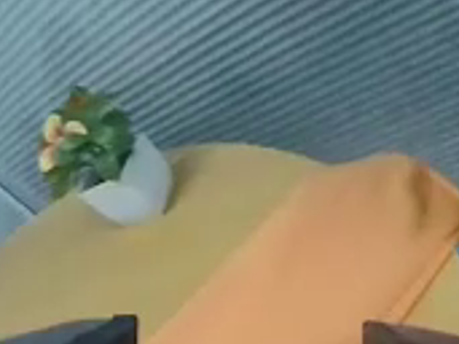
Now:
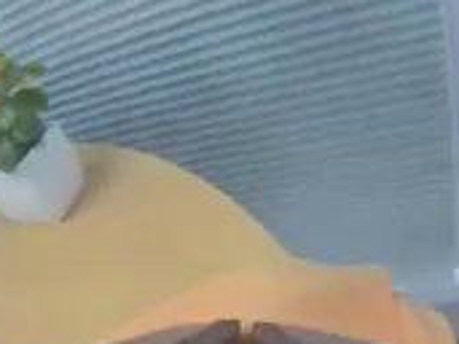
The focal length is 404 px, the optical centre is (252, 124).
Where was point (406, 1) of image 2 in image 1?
out of view
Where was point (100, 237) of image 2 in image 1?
[196, 216]
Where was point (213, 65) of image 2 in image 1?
[248, 56]
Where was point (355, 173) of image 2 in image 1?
[400, 124]
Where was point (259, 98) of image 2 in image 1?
[296, 75]
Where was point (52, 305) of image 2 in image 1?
[171, 278]
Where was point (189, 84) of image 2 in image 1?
[230, 78]
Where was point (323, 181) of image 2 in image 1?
[372, 138]
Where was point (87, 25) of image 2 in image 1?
[126, 47]
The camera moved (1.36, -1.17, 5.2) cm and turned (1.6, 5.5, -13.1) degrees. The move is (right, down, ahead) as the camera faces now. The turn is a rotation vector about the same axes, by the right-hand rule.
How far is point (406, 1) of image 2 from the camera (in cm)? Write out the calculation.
Same point in image 1: out of view, so can't triangulate
Depth: about 53.3 cm
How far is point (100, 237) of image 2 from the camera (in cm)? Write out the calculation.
Same point in image 1: (196, 216)
Lens distortion: too large to triangulate
Depth: about 28.9 cm
